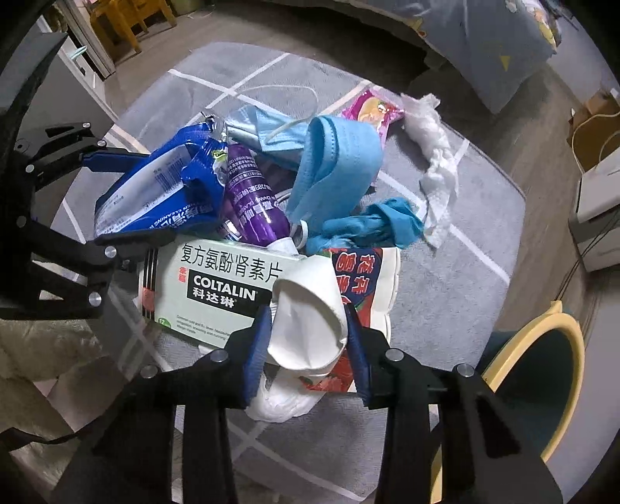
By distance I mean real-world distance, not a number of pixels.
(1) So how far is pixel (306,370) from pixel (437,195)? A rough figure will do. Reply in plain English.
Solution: The estimated distance from pixel (437,195) to pixel (306,370) is 169 mm.
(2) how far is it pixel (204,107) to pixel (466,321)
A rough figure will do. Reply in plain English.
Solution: The straight-line distance between pixel (204,107) and pixel (466,321) is 341 mm.
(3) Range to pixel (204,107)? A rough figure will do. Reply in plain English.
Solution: The range from the camera to pixel (204,107) is 217 mm.
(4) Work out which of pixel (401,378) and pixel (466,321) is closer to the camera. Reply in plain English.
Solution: Looking at pixel (401,378) and pixel (466,321), what sits nearer the lens is pixel (401,378).
